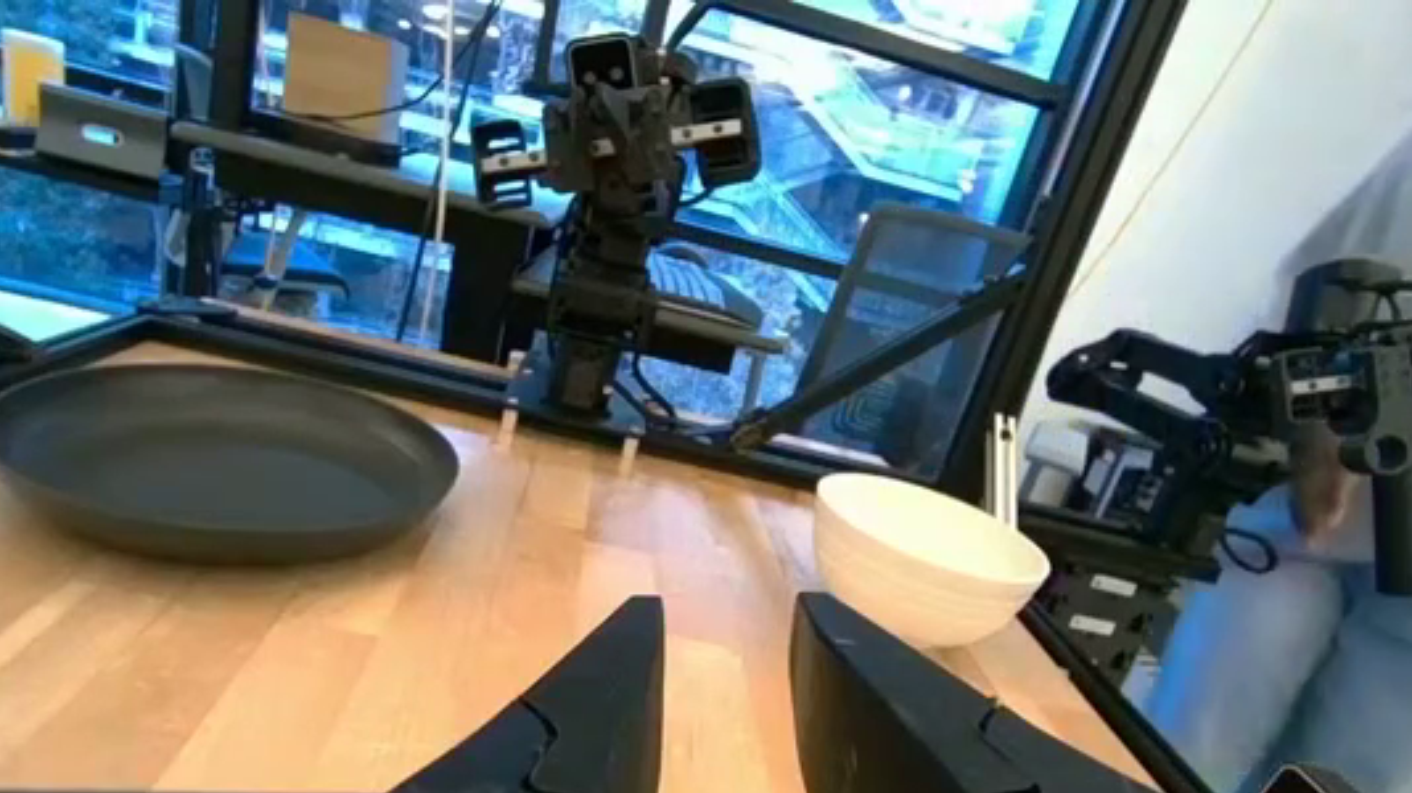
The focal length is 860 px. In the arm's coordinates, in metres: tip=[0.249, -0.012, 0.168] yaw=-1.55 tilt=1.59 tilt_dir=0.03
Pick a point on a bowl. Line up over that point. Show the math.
Bowl: at (924, 564)
Where the gripper would land: below the picture
Offset right in the picture ≈ 0.177 m
Offset up in the picture ≈ 0.358 m
Picture right, in the arm's axes = (cos(yaw), sin(yaw)) = (cos(-1.55), sin(-1.55)) = (0.021, -1.000)
Picture up, in the arm's axes = (-sin(yaw), cos(yaw)) = (1.000, 0.021)
Move = offset right · picture right + offset up · picture up = 0.177 · (0.021, -1.000) + 0.358 · (1.000, 0.021) = (0.362, -0.169) m
New position = tip + move = (0.249, -0.012) + (0.362, -0.169) = (0.611, -0.181) m
Distance to move = √(0.362² + (-0.169)²) = 0.400 m
Lined up to begin with (within 0.02 m)? 0.400 ≥ 0.02, so no
